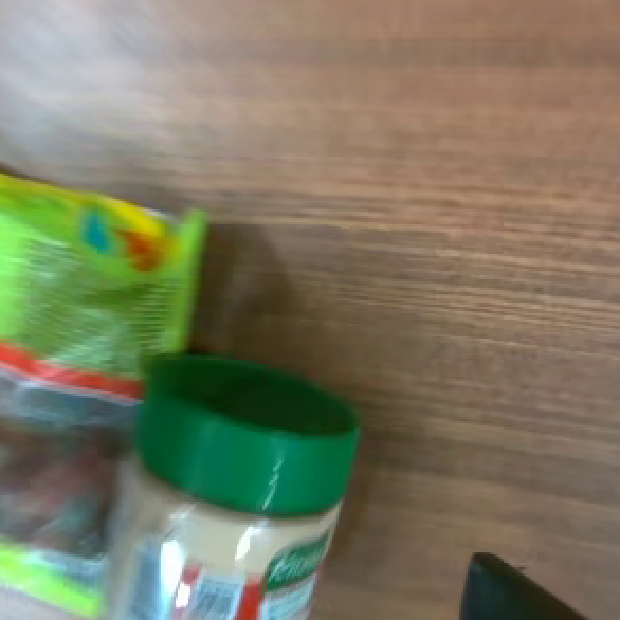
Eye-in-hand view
**If this image had been mistakenly mirrored left-to-right, on which side of the green lid would the green packet near (9, 299) appear, left or right?**
right

**With only rightward moves allowed in the camera's view, which of the green packet near (9, 299) or the green lid should be moved to close the gap between them?**
the green packet

**Which is nearer to bumping into the top border of the picture: the green packet near (9, 299) or the green lid?**
the green packet

